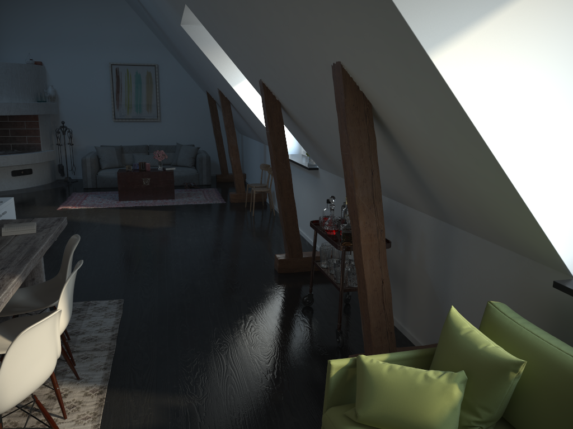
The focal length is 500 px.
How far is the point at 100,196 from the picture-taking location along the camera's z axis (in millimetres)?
8685

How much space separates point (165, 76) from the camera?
10570mm

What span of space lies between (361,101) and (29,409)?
2.45 m

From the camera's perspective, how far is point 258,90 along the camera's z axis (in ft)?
16.6

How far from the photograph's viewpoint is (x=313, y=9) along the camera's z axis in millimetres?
2285

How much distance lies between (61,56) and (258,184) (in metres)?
5.38

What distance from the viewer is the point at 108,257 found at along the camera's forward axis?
5355 mm

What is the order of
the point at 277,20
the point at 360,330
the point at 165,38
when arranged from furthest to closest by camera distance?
the point at 165,38 → the point at 360,330 → the point at 277,20

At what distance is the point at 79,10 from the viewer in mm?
9918

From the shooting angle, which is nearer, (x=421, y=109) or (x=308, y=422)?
(x=421, y=109)

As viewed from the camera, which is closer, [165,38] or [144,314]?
[144,314]

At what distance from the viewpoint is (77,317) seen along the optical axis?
386cm

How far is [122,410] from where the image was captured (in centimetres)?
273

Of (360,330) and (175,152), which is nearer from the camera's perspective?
(360,330)

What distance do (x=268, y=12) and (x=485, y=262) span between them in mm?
1860

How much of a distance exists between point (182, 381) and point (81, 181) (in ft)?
27.1

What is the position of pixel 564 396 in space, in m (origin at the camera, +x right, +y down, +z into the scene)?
(0.94, 0.62, 1.68)

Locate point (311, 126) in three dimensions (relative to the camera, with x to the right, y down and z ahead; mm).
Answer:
(216, -747, 4206)

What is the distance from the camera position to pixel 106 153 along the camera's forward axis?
9.74m

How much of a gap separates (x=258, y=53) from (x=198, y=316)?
2.11m

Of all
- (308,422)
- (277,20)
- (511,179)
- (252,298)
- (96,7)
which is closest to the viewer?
(511,179)

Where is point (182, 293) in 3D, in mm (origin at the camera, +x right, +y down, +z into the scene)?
(-923, 700, 4389)

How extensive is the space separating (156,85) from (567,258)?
978 cm
